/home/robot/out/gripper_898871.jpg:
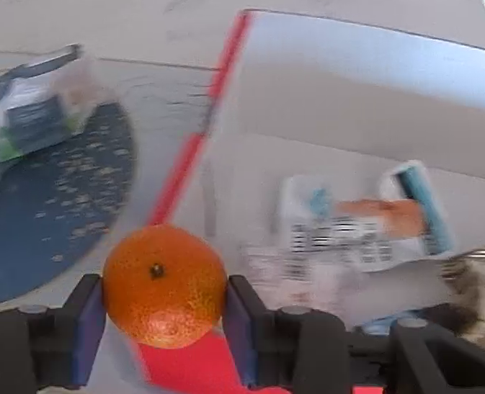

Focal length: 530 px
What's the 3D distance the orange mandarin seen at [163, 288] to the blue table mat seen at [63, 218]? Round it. 25 cm
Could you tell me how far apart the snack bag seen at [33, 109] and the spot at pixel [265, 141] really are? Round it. 17 cm
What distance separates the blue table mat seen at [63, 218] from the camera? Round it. 36 cm
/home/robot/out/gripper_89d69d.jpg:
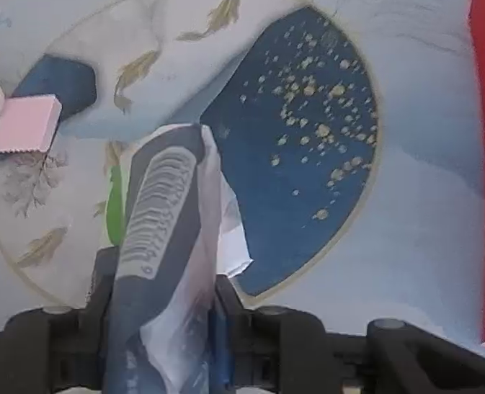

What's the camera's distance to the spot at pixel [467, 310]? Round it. 24 cm
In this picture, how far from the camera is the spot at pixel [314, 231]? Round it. 27 cm
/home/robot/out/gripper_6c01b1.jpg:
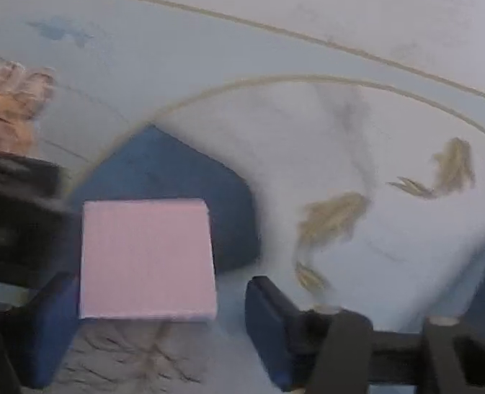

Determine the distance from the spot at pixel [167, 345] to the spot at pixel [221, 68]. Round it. 13 cm
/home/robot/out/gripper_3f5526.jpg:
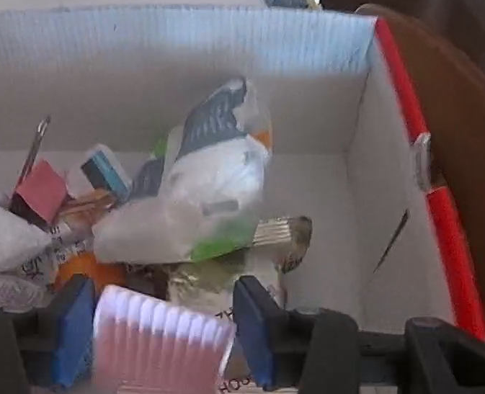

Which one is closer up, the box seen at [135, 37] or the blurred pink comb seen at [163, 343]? The blurred pink comb
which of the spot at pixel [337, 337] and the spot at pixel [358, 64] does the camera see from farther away The spot at pixel [358, 64]
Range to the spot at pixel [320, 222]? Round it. 32 cm
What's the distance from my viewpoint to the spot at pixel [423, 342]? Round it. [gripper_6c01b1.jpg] 9 cm
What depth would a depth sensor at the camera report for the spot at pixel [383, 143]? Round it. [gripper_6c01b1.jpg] 23 cm
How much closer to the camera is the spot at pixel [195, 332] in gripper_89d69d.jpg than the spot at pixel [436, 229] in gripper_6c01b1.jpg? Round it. 10 cm
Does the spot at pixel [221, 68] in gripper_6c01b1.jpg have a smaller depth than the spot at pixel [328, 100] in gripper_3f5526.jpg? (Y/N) Y
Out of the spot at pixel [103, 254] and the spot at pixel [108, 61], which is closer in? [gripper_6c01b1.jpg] The spot at pixel [103, 254]
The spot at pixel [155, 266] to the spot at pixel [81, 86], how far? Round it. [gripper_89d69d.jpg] 27 cm
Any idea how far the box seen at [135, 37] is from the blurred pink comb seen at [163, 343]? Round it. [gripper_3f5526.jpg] 19 cm
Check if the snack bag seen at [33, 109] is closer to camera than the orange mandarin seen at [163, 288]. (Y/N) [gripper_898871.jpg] N
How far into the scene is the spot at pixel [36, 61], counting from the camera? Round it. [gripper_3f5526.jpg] 28 cm
